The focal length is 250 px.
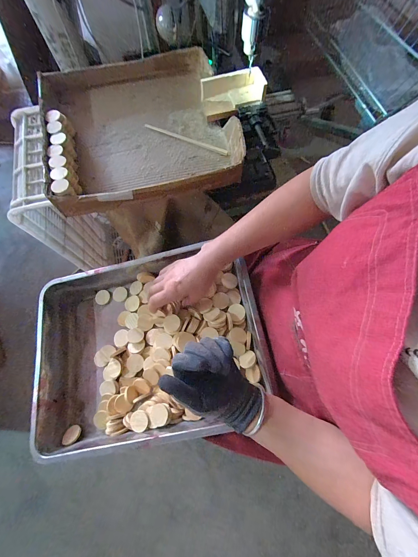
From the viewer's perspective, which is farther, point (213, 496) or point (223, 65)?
point (213, 496)

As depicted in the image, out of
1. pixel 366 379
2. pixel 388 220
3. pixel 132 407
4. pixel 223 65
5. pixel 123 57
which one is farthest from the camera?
pixel 123 57

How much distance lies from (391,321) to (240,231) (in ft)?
0.887

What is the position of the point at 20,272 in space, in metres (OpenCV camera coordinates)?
(-0.862, -0.026, 1.119)

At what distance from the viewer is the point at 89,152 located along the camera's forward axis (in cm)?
59.2

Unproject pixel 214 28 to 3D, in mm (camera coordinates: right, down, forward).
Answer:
(14, -634, 621)

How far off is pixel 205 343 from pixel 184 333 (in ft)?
0.420

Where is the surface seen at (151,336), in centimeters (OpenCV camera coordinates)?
(-12.1, 12.3, 52.1)

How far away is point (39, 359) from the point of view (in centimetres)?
49.6

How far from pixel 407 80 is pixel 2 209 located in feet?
6.105

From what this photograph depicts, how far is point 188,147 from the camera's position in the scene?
1.947 ft

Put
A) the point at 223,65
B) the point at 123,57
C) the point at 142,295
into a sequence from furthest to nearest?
the point at 123,57
the point at 223,65
the point at 142,295

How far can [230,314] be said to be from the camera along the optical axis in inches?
19.38

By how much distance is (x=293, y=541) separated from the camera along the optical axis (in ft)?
2.900

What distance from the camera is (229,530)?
2.912 feet

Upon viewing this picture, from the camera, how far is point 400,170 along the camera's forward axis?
230 millimetres

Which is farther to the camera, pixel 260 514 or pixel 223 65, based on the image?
pixel 260 514

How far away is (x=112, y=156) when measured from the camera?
0.592 meters

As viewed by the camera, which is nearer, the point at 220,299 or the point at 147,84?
the point at 220,299

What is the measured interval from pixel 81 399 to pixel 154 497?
68.3 centimetres

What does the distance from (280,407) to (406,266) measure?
265 millimetres

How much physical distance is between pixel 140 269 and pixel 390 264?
0.444m

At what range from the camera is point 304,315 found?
30.4 cm
